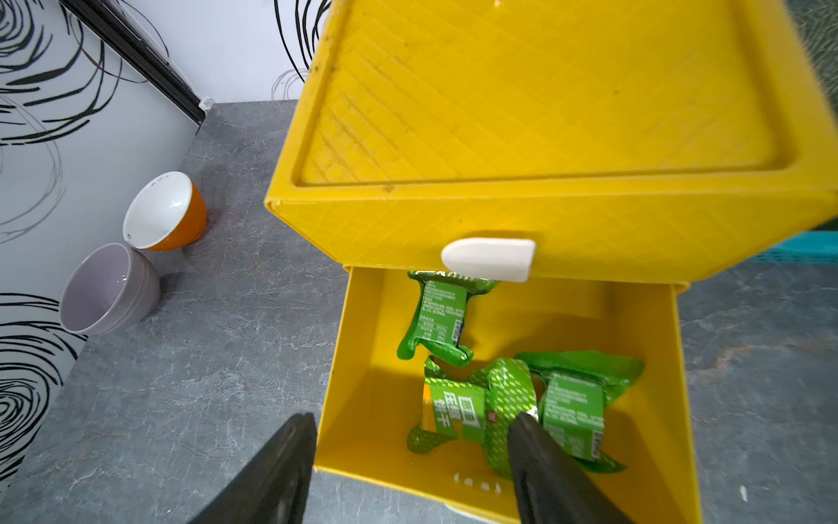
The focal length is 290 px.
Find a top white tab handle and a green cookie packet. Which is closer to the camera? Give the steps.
Top white tab handle: at (496, 259), depth ≈ 12.3 cm
Green cookie packet: at (437, 322), depth ≈ 21.3 cm
Comparison: 12.3 < 21.3
Closer: top white tab handle
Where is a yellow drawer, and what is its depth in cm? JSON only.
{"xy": [545, 313], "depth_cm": 21.2}
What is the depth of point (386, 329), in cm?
23.9
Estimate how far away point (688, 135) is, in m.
0.088
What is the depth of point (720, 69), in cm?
9.3
